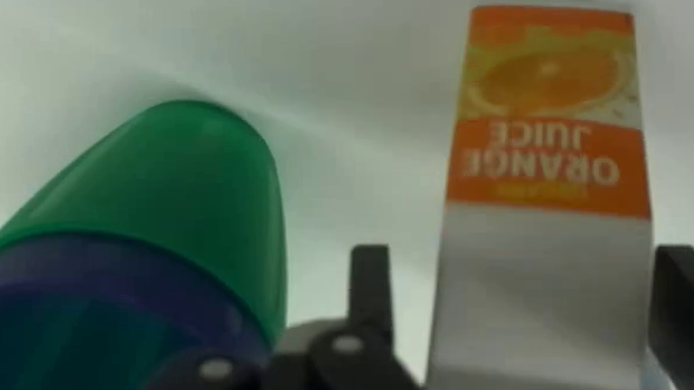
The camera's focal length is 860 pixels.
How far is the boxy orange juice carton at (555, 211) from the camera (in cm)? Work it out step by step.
Real size ≈ 3.7 cm
Edge pixels: (447, 201), (649, 220)
Size in the image = sqrt((649 - 447)^2 + (220 - 201)^2) = 203 px
Depth = focal length * real size / size in the image = 860 * 3.7 / 203 = 15.7 cm
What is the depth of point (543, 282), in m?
0.16
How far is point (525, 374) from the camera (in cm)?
15.4
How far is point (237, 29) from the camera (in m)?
0.23
